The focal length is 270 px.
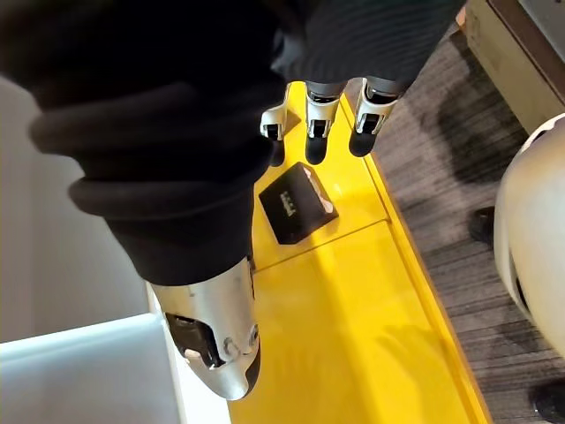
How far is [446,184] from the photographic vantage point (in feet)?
1.788

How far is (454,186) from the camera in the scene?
1.758 feet

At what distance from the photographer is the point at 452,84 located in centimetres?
55.2

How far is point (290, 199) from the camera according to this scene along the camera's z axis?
445 mm

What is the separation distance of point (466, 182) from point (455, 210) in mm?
58

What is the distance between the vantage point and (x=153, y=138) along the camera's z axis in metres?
0.044

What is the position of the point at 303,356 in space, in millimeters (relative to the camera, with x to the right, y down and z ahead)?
(44, 233, 456)

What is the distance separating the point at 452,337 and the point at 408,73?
39.7cm

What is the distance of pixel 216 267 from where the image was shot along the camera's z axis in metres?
0.058

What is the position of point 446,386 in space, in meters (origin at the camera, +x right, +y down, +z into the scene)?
(0.222, 0.218, 0.346)

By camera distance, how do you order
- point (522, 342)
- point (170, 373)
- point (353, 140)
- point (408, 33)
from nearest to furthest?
point (408, 33), point (353, 140), point (522, 342), point (170, 373)

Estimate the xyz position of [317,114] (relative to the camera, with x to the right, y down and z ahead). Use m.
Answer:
(0.025, -0.068, 0.168)

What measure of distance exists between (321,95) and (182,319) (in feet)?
0.448

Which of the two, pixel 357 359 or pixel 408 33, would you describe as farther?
pixel 357 359

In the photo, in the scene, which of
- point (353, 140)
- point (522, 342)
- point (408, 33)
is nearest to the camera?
point (408, 33)

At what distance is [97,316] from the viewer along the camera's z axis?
2.392 ft

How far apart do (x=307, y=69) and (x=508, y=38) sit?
1.574ft

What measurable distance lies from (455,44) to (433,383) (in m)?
0.644

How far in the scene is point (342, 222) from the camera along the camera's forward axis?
1.408 feet

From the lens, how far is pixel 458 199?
53.0 cm

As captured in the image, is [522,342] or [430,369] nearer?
[430,369]

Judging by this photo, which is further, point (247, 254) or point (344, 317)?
point (344, 317)

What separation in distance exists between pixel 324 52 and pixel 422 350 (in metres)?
0.414
